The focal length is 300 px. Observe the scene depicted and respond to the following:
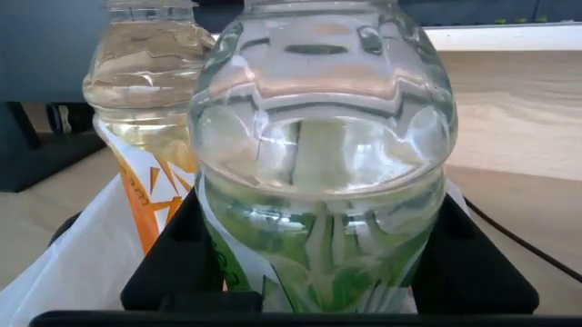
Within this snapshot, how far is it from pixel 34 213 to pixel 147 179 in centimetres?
34.1

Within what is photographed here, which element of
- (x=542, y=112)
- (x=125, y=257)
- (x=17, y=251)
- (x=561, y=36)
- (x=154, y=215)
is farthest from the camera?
(x=542, y=112)

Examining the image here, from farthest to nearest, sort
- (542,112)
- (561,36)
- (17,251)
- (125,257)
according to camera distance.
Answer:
(542,112) → (17,251) → (561,36) → (125,257)

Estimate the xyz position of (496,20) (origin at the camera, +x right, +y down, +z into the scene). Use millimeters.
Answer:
(208, -146, 298)

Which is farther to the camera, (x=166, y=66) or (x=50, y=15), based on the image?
(x=50, y=15)

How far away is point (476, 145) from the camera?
0.402 metres

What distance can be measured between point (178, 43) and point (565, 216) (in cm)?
40.0

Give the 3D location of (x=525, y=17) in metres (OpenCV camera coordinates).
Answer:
(0.233, -0.145, 0.292)

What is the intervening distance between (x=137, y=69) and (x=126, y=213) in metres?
0.116

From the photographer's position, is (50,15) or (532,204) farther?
(50,15)

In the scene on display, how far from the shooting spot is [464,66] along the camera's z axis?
1.217 feet

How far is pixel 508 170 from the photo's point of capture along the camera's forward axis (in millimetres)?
399

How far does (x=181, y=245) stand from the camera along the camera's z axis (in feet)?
0.268

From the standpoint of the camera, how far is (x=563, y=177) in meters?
0.379

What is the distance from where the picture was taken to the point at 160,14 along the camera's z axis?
0.124m

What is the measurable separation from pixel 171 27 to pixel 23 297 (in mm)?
167

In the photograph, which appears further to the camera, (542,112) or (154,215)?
(542,112)

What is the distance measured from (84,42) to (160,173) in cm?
37.6

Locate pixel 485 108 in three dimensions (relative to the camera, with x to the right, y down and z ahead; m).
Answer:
(0.252, -0.072, 0.382)

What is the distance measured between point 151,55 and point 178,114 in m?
0.026

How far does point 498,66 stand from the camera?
1.177 feet

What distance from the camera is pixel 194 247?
0.267 feet

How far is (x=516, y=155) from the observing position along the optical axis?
0.390 meters
